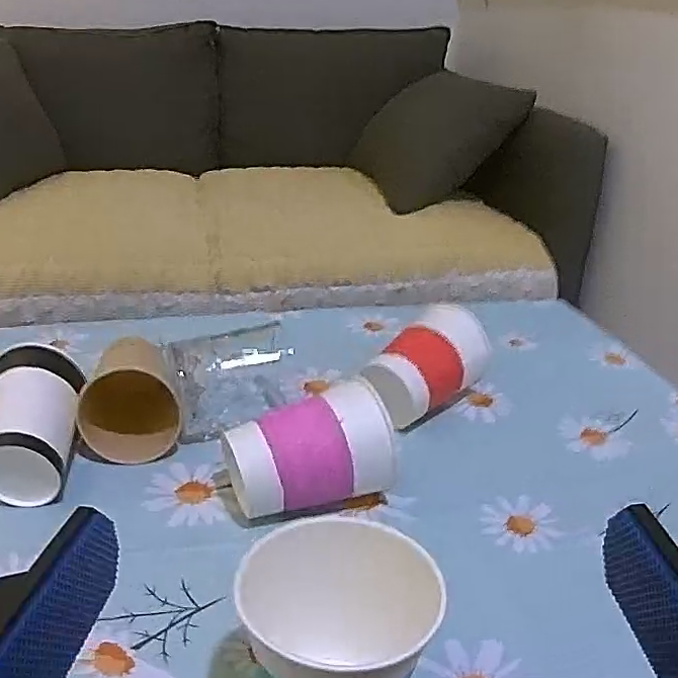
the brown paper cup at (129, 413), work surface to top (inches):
2.7
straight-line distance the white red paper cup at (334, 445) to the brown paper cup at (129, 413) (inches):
6.2
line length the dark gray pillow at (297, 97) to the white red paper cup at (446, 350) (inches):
40.4
